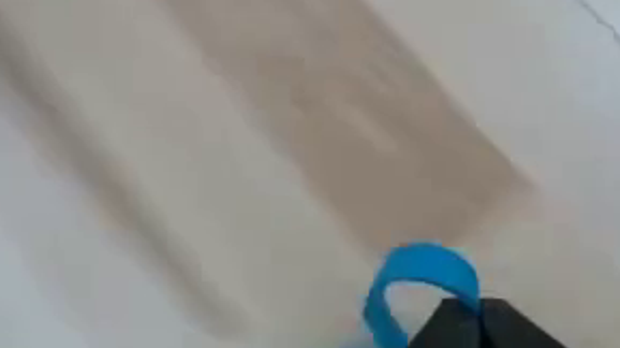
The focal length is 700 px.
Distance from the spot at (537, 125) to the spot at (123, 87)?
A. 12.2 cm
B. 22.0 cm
A
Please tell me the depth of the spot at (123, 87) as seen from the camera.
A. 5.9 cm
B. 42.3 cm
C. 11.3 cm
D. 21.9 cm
D
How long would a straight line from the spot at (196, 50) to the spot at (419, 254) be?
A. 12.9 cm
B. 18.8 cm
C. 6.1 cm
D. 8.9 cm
D
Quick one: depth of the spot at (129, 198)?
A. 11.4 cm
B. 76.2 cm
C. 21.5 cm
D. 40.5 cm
C
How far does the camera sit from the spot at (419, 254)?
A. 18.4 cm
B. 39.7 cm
A
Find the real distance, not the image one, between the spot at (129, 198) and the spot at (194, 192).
2.1 cm.
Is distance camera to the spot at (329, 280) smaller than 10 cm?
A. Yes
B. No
B
